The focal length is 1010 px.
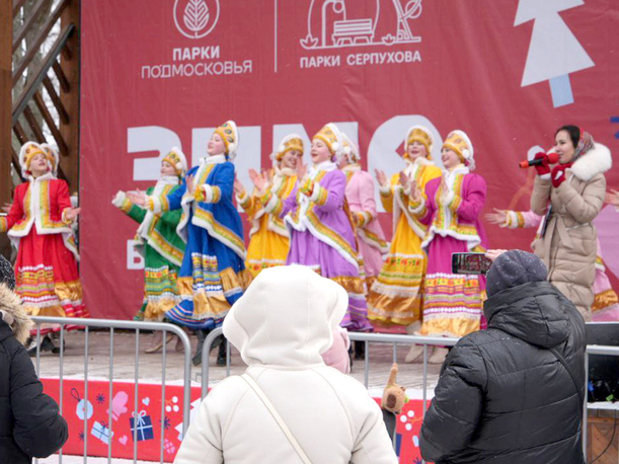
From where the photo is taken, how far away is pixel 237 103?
32.2 ft

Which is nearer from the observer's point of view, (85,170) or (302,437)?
(302,437)

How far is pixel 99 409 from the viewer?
562 centimetres

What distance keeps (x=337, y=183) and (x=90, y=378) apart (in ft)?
7.75

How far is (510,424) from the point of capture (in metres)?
3.11

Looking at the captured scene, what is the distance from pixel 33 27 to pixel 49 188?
7556 mm

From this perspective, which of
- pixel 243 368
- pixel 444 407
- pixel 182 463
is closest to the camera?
pixel 182 463

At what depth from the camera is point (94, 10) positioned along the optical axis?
1056cm

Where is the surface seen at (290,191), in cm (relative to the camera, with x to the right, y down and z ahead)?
(-14, -30, 751)

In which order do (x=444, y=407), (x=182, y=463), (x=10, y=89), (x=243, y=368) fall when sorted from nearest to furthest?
(x=182, y=463), (x=444, y=407), (x=243, y=368), (x=10, y=89)

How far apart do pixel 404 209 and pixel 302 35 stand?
8.69 ft

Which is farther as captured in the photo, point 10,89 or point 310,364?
point 10,89

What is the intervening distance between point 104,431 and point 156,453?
320 mm

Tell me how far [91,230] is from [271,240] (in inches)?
139

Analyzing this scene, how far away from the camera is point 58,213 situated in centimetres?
857

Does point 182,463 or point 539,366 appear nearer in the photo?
point 182,463

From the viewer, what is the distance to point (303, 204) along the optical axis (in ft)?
24.2

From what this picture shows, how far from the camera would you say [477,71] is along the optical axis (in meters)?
8.65

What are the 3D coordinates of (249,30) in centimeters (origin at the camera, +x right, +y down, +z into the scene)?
(-57, -193, 976)

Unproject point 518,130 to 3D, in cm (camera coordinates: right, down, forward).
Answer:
(175, -86, 852)

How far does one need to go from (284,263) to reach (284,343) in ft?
16.6

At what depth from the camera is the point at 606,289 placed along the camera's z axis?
24.4 feet

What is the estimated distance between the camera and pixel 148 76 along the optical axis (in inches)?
404
